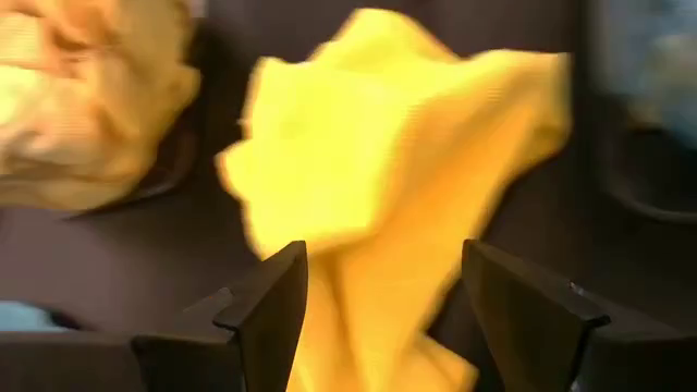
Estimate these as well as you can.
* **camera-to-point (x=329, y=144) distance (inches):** 6.4
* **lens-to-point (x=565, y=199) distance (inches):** 7.2
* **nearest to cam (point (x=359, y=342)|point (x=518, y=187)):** point (x=359, y=342)
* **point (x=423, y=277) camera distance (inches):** 6.8
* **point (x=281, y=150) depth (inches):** 6.9
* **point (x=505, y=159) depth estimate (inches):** 7.0
